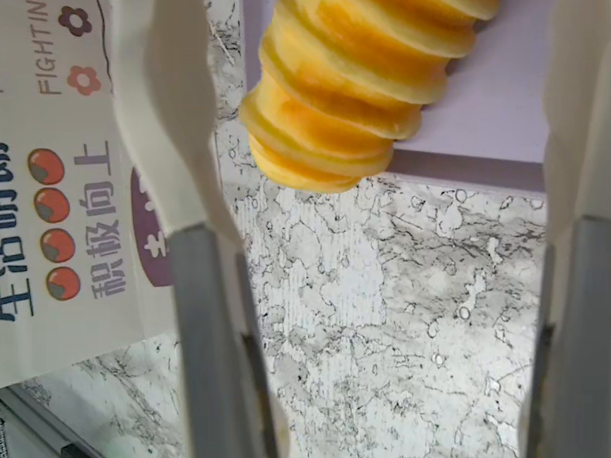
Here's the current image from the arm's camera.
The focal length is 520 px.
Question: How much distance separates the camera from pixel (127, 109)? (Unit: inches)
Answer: Around 3.2 inches

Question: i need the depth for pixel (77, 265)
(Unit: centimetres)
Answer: Around 26.8 centimetres

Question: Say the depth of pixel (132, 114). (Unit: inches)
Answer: Around 3.2 inches

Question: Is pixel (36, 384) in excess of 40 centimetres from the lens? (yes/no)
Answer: Yes

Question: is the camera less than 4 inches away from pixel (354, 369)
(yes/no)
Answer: No

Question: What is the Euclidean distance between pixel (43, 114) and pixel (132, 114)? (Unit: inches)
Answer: Around 7.8 inches

